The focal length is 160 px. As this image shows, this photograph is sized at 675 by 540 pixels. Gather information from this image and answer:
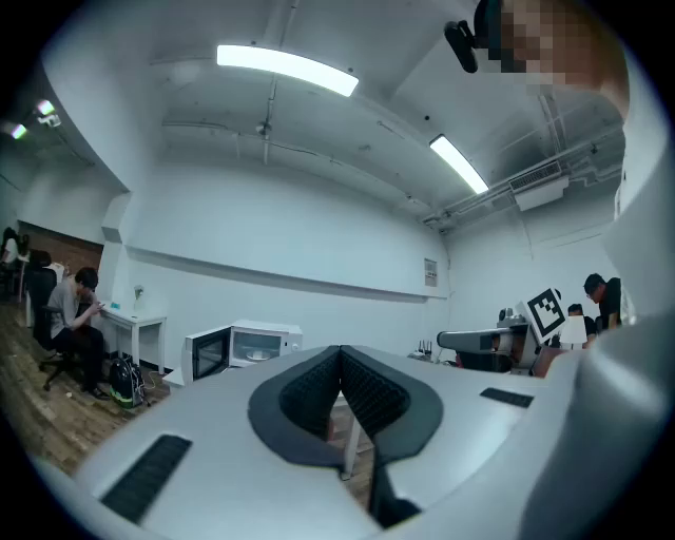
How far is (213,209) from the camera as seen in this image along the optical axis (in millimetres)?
1633

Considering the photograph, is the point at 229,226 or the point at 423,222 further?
the point at 423,222

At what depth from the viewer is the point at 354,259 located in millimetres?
2287

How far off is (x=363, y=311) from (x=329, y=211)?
1.589 m

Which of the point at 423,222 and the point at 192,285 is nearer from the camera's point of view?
the point at 192,285

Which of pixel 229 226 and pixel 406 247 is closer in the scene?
pixel 229 226

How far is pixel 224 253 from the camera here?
63.98 inches

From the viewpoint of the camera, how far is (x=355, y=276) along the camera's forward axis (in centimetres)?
224.6

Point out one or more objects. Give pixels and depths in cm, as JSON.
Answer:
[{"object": "microwave", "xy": [244, 347], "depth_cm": 83.2}]

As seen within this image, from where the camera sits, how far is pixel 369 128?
1.621 metres

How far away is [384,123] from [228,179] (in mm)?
2142

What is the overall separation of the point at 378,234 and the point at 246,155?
2.393 meters

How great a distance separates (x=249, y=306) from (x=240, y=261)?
1.822 ft

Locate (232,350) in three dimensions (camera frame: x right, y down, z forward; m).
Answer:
(-0.603, 0.466, 0.765)

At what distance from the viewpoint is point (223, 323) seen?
1.605 m

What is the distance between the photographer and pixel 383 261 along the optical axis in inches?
98.35

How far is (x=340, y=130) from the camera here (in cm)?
168.7

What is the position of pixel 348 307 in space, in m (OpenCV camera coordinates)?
(0.162, 0.547, 2.280)
